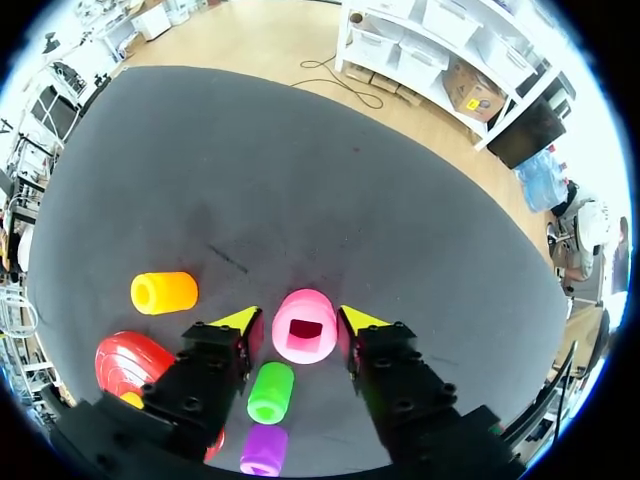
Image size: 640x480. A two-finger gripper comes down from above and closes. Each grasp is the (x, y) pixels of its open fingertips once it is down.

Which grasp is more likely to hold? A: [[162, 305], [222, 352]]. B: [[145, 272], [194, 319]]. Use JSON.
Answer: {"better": "B", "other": "finger_hits_object"}

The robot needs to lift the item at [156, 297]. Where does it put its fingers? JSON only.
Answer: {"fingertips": [[165, 259], [175, 326]]}

